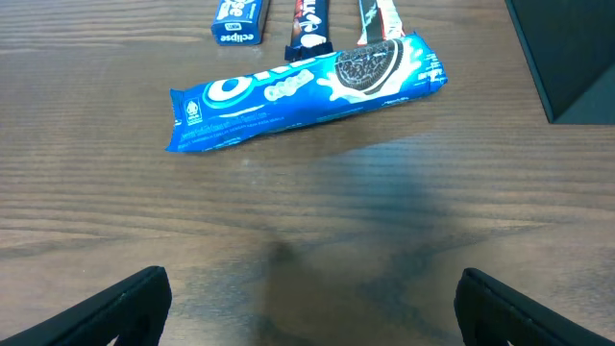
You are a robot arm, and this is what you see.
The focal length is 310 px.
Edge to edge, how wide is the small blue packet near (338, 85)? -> Maybe 1.6 inches.
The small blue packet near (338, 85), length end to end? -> I'd guess 6.7 inches.
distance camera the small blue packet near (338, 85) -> It's about 7.6 inches away.
